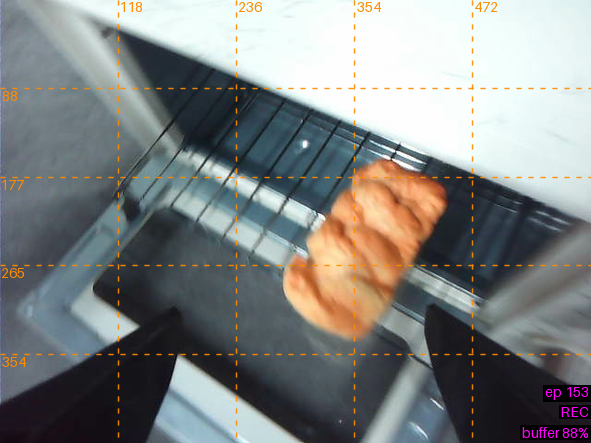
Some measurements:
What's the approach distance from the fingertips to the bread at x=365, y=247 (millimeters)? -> Roughly 89 mm.
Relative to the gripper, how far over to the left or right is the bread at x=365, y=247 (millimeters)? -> Looks like 31 mm right.
